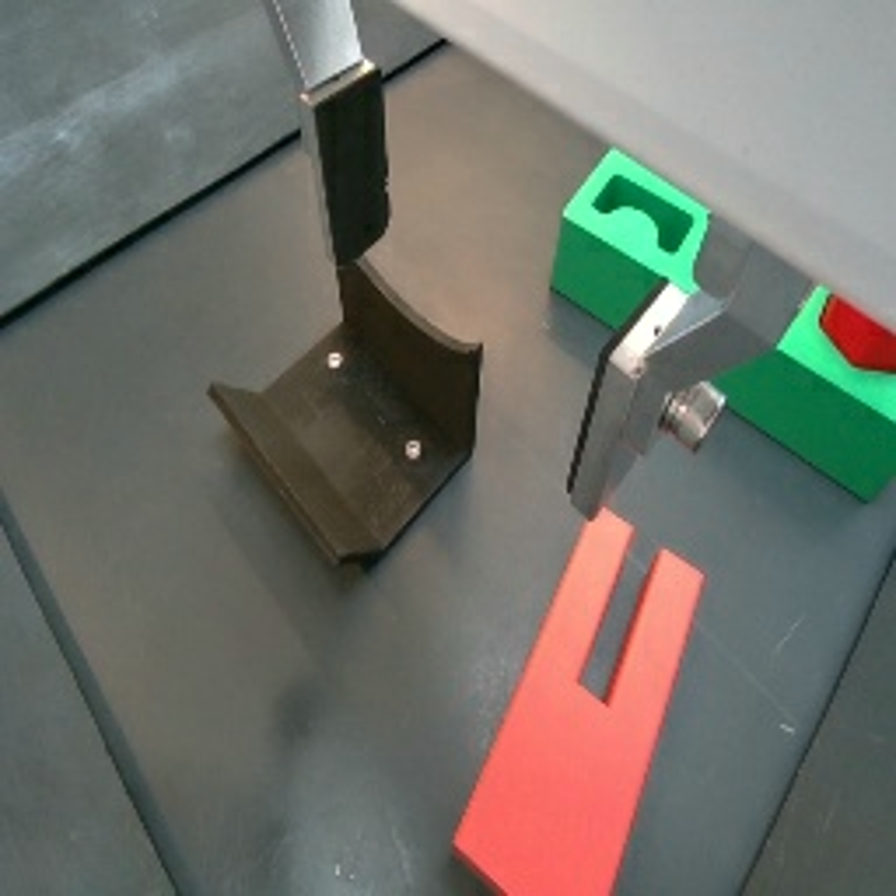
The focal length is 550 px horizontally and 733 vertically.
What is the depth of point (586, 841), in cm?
23.0
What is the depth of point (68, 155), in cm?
40.1
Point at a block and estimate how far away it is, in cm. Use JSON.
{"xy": [551, 806], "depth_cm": 23.7}
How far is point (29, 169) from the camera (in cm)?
39.0
